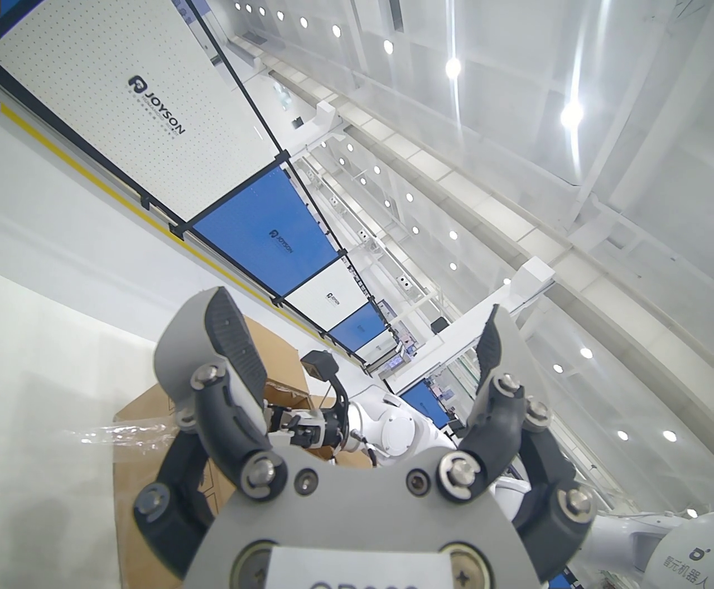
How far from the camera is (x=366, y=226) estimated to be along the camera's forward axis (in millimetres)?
10797

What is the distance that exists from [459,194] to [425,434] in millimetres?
10189

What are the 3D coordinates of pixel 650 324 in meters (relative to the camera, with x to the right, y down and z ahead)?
(7.388, 0.760, 6.331)

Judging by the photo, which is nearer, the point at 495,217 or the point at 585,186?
the point at 585,186

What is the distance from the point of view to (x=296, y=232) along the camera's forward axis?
2.958 metres

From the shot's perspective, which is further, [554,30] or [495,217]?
[495,217]

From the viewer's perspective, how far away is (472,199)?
9181mm

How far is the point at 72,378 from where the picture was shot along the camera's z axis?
33.8 cm

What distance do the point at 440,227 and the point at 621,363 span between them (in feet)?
23.768

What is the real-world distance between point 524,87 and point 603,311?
245.97 inches

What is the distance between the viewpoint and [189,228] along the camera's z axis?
2.286 metres

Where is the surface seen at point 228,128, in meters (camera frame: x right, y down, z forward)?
(-1.019, -1.256, 1.942)

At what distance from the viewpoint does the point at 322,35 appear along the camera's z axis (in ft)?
32.620

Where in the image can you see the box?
(128, 487)

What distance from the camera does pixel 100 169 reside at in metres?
1.717

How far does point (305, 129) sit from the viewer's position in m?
10.529

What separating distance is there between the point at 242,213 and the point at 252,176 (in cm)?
36.3

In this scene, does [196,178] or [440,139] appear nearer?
[196,178]
